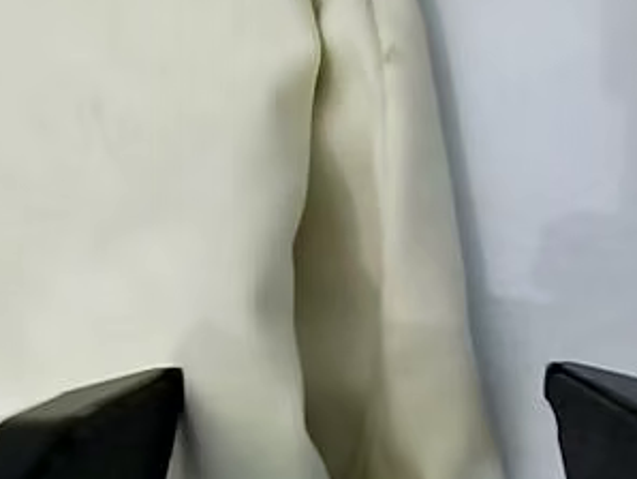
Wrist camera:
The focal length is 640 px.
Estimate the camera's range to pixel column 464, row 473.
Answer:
Pixel column 464, row 473 sits about 8.6 centimetres away.
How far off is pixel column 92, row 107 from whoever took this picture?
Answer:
Pixel column 92, row 107 sits about 14.9 centimetres away.
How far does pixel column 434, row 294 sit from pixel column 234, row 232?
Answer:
Close to 3.4 centimetres.
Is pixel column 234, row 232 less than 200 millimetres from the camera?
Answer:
yep
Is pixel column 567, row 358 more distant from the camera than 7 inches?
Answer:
nope
